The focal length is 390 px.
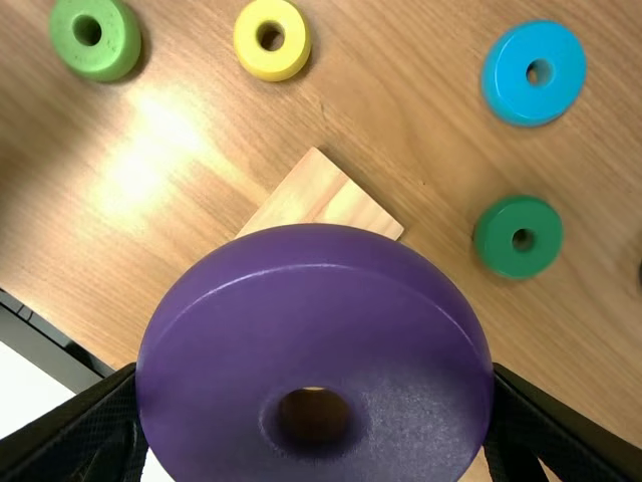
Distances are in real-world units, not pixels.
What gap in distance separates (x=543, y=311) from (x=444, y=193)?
0.12 metres

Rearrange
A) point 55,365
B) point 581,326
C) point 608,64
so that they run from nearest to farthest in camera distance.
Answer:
1. point 608,64
2. point 581,326
3. point 55,365

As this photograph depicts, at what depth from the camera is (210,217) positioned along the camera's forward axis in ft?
0.92

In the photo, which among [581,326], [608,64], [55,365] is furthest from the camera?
[55,365]

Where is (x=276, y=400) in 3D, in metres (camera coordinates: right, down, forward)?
(-0.008, 0.033, 0.081)

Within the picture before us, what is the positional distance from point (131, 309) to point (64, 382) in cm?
9.5

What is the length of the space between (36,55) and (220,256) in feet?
0.91

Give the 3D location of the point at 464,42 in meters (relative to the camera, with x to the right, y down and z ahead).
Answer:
(0.100, -0.133, 0.256)

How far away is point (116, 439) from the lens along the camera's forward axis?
6.4 centimetres

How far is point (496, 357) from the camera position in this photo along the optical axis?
30.3cm

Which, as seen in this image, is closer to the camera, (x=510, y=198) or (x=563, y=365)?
(x=510, y=198)

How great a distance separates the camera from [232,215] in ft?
0.92

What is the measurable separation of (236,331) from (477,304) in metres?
0.26

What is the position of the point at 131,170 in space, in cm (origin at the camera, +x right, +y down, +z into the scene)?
(-12.9, -5.1, 27.4)

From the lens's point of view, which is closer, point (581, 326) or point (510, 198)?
point (510, 198)

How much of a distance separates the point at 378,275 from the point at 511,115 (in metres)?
0.23

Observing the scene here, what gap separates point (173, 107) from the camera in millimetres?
265

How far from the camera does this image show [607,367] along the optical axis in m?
0.30

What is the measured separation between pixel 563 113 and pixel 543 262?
0.10 metres

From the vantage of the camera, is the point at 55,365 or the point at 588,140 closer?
the point at 588,140

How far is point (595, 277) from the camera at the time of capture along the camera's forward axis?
289 millimetres

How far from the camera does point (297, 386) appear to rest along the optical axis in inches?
3.11

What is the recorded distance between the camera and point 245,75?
0.26m
